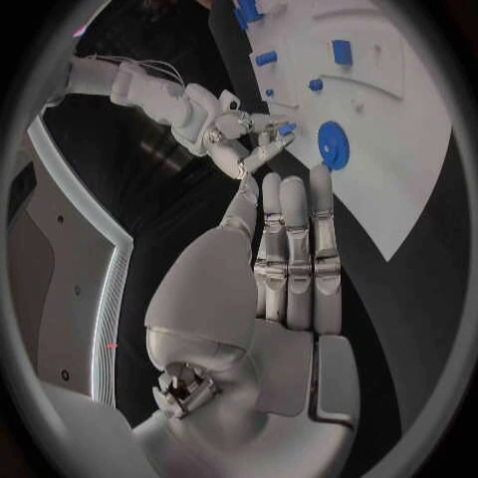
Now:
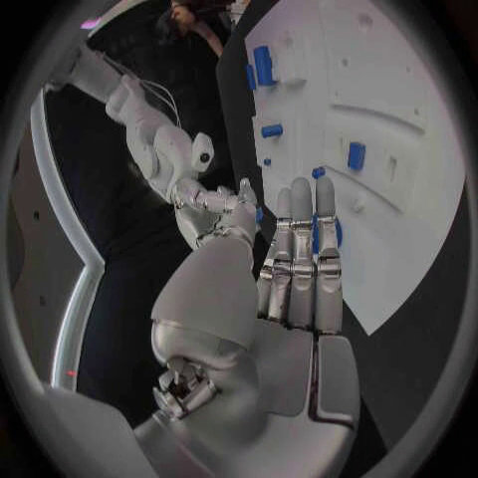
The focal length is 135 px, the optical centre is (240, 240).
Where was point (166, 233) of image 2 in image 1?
[187, 196]
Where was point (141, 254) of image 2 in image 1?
[166, 222]
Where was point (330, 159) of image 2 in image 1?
[323, 68]
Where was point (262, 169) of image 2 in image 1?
[267, 103]
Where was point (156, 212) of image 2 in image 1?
[173, 181]
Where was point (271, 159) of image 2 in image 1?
[272, 90]
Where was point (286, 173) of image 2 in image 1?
[288, 97]
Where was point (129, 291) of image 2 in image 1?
[159, 257]
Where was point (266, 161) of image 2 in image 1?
[268, 92]
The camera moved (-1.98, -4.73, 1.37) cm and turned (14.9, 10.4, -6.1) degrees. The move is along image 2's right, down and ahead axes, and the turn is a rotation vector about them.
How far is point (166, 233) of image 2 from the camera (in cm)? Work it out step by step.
Match in image 1: (187, 196)
Lens distortion: too large to triangulate
Depth ≈ 126.6 cm
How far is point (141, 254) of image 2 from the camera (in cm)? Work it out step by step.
Match in image 1: (166, 222)
Lens distortion: too large to triangulate
Depth ≈ 117.9 cm
